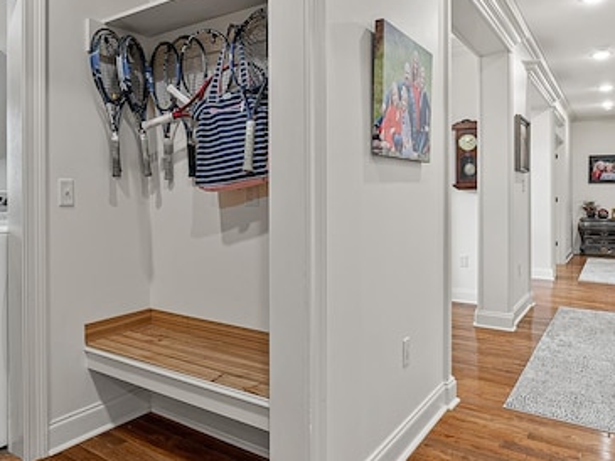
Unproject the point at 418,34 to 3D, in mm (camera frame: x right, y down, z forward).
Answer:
(484, -880, 2381)

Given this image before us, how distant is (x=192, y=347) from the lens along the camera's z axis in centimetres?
222

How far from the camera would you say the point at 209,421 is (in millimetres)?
2374

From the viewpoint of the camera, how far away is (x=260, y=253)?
2.31m

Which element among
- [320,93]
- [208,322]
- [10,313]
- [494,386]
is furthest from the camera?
[494,386]

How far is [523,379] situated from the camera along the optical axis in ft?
11.0

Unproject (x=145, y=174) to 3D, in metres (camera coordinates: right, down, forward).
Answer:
(-0.80, -0.28, 2.47)

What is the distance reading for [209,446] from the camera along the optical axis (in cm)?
228

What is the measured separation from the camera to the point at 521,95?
5021 mm

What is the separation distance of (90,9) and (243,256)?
1.30 meters

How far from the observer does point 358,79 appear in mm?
1834

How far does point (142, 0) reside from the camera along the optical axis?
243 centimetres

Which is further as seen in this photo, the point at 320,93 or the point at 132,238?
the point at 132,238

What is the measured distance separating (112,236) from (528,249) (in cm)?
423

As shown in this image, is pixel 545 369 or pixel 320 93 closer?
pixel 320 93

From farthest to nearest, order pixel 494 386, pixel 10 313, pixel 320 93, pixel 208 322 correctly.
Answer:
pixel 494 386
pixel 208 322
pixel 10 313
pixel 320 93

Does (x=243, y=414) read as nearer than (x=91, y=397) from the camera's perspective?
Yes

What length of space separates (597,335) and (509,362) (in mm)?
1148

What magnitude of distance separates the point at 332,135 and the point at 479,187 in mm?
3221

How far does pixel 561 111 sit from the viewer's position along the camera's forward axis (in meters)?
8.10

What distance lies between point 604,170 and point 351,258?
10037 millimetres

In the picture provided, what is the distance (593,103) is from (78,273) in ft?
29.2

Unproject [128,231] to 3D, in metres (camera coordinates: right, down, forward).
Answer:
(-0.86, 0.00, 2.42)
